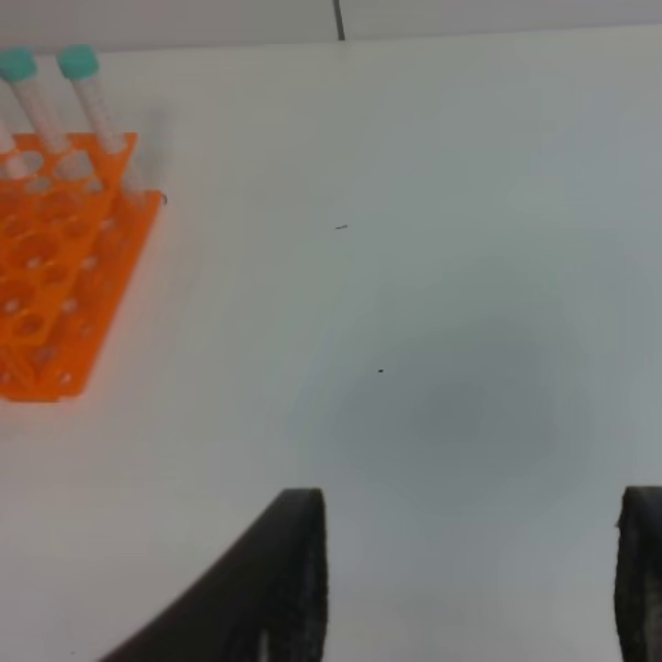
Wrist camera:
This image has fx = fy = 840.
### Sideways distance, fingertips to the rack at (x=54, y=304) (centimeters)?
19.4 to the left

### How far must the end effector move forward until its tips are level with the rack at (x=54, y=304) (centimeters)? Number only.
31.6

